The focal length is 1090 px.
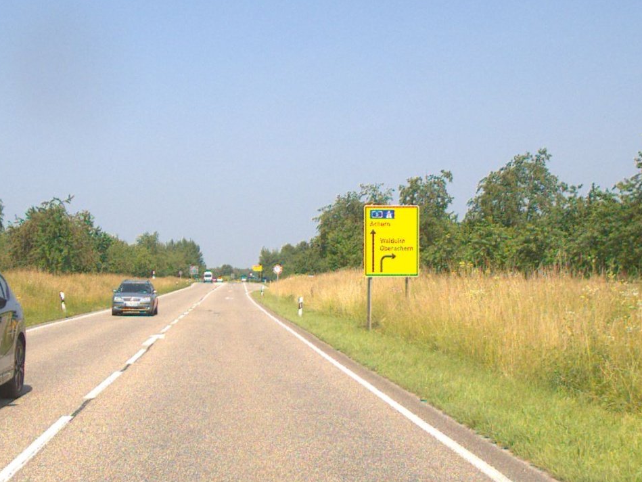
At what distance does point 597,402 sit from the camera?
13.7 metres

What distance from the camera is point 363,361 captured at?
21.0m

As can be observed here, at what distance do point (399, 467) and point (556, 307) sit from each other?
1160cm

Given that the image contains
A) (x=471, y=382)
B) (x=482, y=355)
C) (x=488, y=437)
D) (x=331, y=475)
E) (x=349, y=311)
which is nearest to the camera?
(x=331, y=475)

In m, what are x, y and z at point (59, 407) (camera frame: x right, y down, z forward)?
(-3.11, 1.89, 12.77)

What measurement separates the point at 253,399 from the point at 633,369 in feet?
15.4

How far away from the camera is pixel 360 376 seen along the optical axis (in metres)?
18.0

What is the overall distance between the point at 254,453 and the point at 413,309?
1717 cm

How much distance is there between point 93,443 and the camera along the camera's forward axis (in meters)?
10.1

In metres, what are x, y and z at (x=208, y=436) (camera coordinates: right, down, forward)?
(-1.12, 1.84, 10.73)

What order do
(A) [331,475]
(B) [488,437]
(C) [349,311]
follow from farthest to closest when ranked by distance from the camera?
(C) [349,311] > (B) [488,437] > (A) [331,475]

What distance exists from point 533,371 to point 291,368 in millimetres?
4278

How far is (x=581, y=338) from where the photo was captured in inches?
628

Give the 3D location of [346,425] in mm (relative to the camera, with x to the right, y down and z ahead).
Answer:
(276, 1903, 11807)

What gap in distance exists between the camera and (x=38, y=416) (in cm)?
1187

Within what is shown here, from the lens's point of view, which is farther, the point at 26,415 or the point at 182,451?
the point at 26,415

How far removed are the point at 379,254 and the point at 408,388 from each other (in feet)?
60.4

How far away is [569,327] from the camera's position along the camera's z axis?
16736 mm

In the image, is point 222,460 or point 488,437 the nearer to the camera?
point 222,460

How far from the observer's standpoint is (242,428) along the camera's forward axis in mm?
11350

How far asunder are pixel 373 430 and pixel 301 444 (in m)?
1.39

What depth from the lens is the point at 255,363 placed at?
2051cm
